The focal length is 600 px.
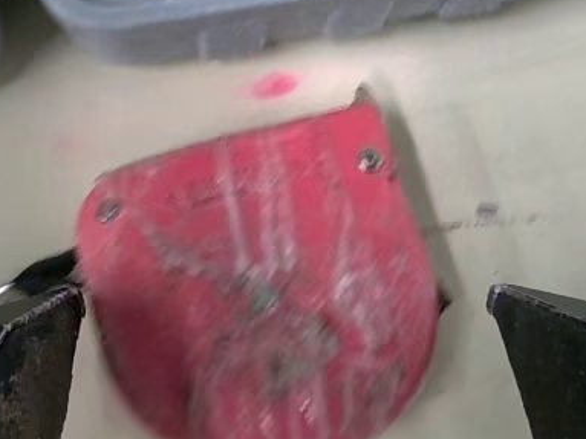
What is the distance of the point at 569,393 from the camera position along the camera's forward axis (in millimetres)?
80

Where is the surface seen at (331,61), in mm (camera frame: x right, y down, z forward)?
(7, -32, 129)

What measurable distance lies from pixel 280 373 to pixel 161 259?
0.027 m

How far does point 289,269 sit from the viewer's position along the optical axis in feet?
0.320

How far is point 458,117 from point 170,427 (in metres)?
0.083

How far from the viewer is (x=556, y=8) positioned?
0.452 ft

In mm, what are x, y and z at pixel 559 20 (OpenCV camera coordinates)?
(56, -42, 137)

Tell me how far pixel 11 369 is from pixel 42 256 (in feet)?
0.138

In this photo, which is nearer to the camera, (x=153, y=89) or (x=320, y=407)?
(x=320, y=407)

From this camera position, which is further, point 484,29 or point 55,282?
point 484,29

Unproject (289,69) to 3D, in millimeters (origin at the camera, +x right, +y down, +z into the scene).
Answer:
(-1, -31, 127)

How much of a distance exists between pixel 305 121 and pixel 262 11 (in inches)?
0.89

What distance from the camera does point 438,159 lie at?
0.123 m

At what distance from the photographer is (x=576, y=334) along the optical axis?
0.258 ft

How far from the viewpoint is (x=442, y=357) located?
0.109 metres

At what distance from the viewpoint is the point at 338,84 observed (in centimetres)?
12.7

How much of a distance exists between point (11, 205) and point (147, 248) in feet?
0.104

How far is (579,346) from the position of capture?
0.256ft

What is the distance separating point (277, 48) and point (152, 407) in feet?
0.254

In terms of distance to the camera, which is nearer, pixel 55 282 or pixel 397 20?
pixel 55 282

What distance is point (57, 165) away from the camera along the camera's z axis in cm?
11.2
